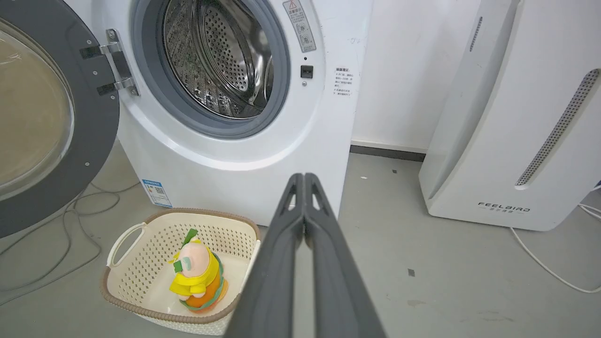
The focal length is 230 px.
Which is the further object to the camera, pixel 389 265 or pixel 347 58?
pixel 389 265

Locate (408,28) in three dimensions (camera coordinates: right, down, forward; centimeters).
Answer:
(35.6, -44.7, 73.9)

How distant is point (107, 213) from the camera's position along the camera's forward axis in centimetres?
77.2

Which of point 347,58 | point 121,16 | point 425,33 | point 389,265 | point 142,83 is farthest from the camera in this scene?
point 425,33

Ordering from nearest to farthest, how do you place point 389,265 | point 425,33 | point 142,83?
point 142,83, point 389,265, point 425,33

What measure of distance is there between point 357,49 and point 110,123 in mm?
529

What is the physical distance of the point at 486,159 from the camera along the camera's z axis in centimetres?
57.8

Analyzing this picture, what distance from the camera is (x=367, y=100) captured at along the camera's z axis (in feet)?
2.96

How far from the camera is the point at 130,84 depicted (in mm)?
516

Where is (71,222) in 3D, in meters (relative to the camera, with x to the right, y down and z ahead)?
(-0.757, 0.188, 0.738)

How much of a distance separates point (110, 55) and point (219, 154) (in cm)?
30.4

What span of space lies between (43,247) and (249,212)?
641mm

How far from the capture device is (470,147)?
575mm

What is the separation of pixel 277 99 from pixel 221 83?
0.42m

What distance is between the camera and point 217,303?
52.3cm

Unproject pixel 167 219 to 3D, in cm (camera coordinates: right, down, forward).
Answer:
(-33.6, 13.7, 58.6)

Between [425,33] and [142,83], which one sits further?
[425,33]

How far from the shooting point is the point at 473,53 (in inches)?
21.90

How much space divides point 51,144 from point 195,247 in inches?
12.97

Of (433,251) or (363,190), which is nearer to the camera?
(433,251)

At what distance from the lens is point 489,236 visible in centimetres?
69.7

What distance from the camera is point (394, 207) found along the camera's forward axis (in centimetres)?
80.3

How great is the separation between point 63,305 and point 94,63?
0.58 meters
